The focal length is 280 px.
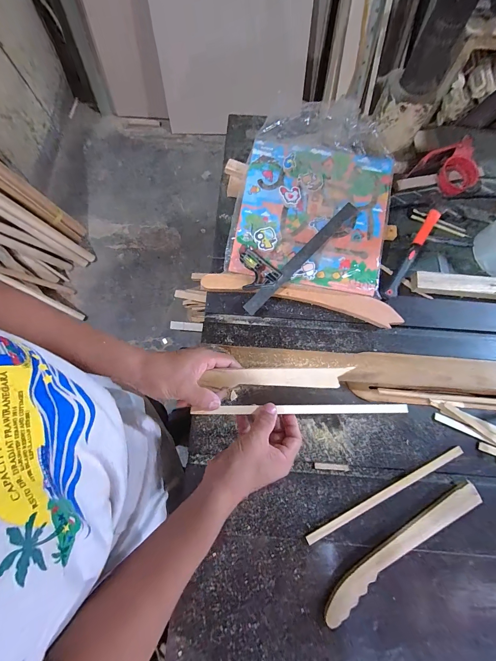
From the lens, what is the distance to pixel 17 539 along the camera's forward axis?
0.193 meters

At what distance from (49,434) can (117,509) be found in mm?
135

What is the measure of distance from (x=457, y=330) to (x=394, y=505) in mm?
352

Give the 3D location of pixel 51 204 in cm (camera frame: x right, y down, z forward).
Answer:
(-102.8, -66.0, 147.8)

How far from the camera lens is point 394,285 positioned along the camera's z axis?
22.31 inches

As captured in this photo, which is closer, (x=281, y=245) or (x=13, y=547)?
(x=13, y=547)

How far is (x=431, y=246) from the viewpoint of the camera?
607 millimetres

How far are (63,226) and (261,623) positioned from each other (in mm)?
1777

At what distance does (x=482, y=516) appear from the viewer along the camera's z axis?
1.574 ft

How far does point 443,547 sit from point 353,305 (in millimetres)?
434

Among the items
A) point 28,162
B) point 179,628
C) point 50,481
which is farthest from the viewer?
point 28,162

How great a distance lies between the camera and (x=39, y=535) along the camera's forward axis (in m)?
0.208

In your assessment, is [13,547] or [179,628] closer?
[13,547]

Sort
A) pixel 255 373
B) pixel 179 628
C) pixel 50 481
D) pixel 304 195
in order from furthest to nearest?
pixel 304 195 → pixel 179 628 → pixel 255 373 → pixel 50 481

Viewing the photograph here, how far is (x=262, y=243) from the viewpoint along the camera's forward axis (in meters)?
0.566

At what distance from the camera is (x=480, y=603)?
44.5cm

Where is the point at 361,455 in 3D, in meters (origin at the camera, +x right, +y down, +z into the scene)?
(0.202, 0.223, 0.504)

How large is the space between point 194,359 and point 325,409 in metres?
0.198

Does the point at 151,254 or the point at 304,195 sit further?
the point at 151,254

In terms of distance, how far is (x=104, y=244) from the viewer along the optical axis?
5.204 ft

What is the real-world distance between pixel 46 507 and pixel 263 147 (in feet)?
2.260

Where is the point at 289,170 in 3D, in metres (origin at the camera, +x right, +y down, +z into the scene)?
(0.085, -0.334, 0.586)

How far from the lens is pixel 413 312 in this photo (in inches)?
22.41
